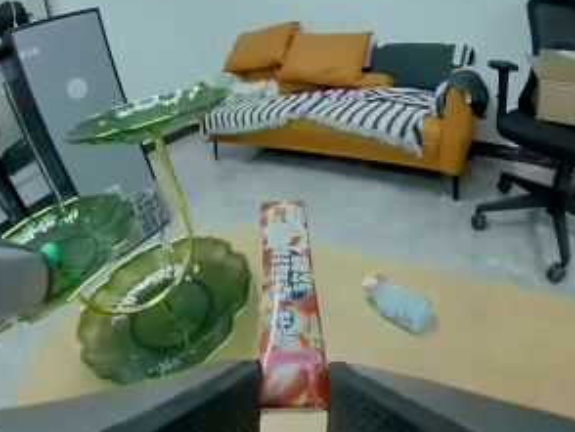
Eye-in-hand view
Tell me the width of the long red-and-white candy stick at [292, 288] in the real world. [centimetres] Approximately 2.1 cm.
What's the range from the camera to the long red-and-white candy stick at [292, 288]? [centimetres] About 11.5 cm from the camera.
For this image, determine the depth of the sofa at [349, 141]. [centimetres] It's roughly 140.6 cm from the lens.
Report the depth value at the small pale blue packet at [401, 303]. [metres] It's 0.320 m away.
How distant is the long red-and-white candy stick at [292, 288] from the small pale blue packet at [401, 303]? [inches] Best guess: 9.8 in.
